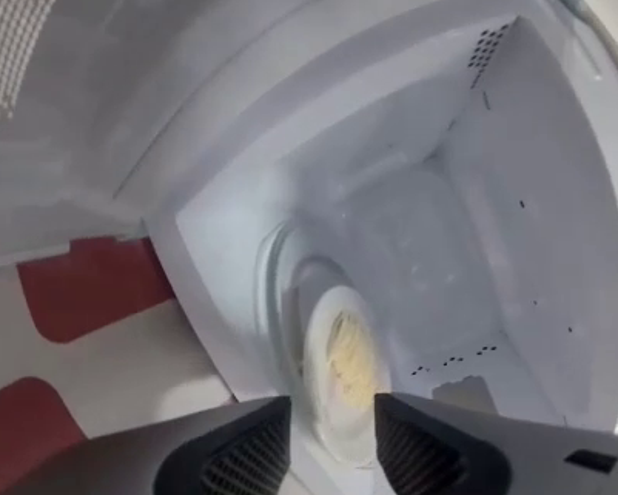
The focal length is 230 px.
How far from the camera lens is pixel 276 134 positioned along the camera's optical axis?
9.1cm

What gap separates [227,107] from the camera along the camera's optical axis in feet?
0.235

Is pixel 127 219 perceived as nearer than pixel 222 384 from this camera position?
Yes

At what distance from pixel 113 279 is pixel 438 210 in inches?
13.27

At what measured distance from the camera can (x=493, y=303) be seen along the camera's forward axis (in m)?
0.267

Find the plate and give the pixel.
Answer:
(333, 424)

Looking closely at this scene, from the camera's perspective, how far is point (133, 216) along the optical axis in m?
0.100

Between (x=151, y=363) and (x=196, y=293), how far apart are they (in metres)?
0.047

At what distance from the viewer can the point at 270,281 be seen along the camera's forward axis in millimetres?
145

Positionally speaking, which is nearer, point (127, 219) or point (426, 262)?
point (127, 219)

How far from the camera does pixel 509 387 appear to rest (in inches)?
7.08

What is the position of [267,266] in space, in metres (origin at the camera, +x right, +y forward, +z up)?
(-0.027, 0.150, -0.012)

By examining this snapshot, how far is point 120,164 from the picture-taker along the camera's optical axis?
0.069 meters

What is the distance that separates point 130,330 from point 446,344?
380 millimetres

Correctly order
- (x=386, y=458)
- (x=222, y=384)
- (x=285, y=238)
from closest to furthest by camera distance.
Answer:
(x=386, y=458) → (x=222, y=384) → (x=285, y=238)

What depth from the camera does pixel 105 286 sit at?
10.0 centimetres

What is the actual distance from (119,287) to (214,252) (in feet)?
0.188

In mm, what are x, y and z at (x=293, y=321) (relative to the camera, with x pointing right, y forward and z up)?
(-10, 149, -49)
